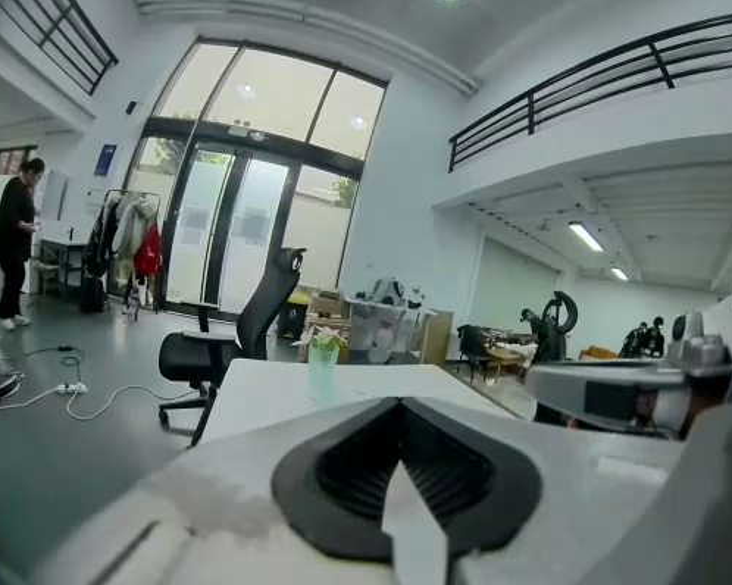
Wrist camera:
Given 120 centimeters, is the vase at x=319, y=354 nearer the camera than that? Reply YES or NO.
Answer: YES
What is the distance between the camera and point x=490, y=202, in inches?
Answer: Its depth is about 116.3 inches.
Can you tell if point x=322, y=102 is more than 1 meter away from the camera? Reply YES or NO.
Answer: YES
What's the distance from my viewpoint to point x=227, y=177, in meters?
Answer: About 2.693 meters.
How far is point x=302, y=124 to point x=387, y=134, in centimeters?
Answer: Best guess: 128.9 centimeters.
